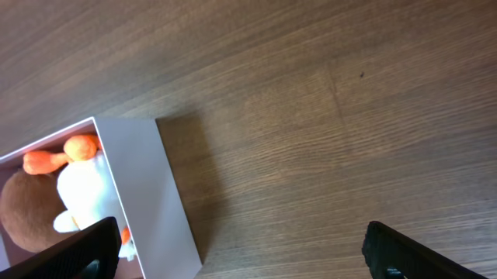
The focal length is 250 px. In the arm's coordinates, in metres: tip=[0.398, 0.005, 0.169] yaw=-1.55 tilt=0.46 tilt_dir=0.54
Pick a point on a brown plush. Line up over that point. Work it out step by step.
Brown plush: at (32, 205)
Going straight down, the gripper lands at: (287, 165)
Gap right in the image: about -0.262 m
Gap up in the image: about -0.046 m
Image right, in the arm's axes = (cos(yaw), sin(yaw)) = (cos(-1.55), sin(-1.55)) = (0.021, -1.000)
Image up, in the arm's axes = (-sin(yaw), cos(yaw)) = (1.000, 0.021)
Move = gap right * image right + gap up * image up = -0.262 * (0.021, -1.000) + (-0.046) * (1.000, 0.021) = (-0.052, 0.261) m
New position = tip + move = (0.398, 0.005) + (-0.052, 0.261) = (0.346, 0.266) m
Distance to move = sqrt((-0.052)^2 + 0.261^2) = 0.266 m
Already lined up (within 0.02 m)? 0.266 >= 0.02, so no
